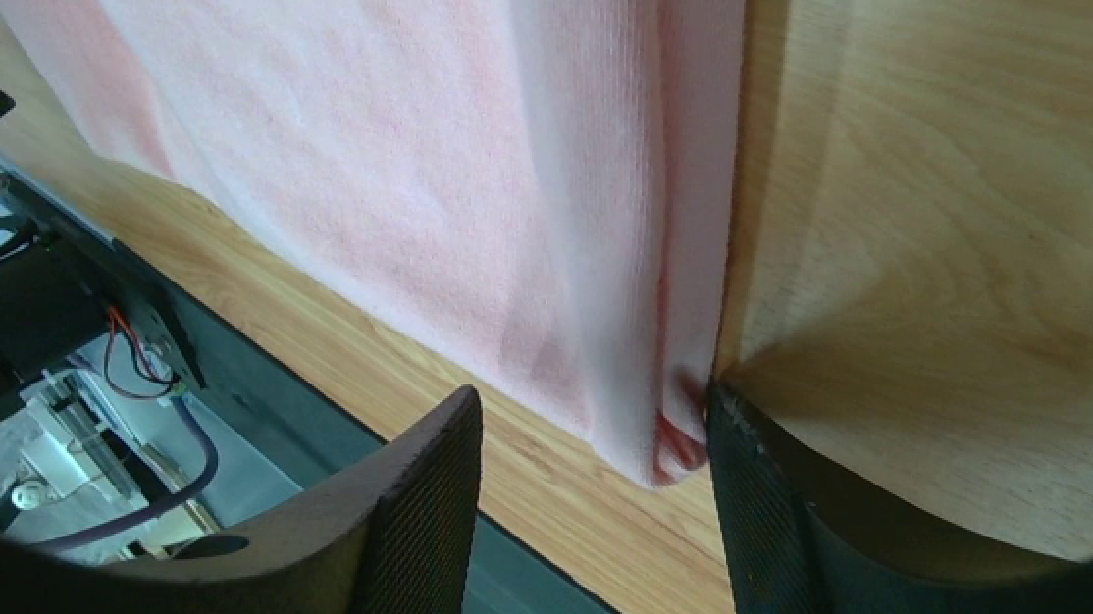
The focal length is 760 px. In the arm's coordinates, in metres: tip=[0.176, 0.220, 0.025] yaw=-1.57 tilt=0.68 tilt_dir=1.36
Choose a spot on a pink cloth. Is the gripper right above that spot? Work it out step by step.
Pink cloth: at (440, 59)
Going straight down, the gripper lands at: (598, 406)
Gap right in the picture ≈ -0.036 m
Gap up in the picture ≈ 0.060 m
Picture right, in the arm's axes = (cos(yaw), sin(yaw)) = (cos(-1.57), sin(-1.57)) = (0.001, -1.000)
Picture up, in the arm's axes = (-sin(yaw), cos(yaw)) = (1.000, 0.001)
Move = gap right × picture right + gap up × picture up = -0.036 × (0.001, -1.000) + 0.060 × (1.000, 0.001) = (0.060, 0.036) m
Goal = tip + move = (0.176, 0.220) + (0.060, 0.036) = (0.236, 0.256) m
Distance to move = √(0.060² + 0.036²) = 0.070 m
Lined up (within 0.02 m)? 0.070 ≥ 0.02, so no
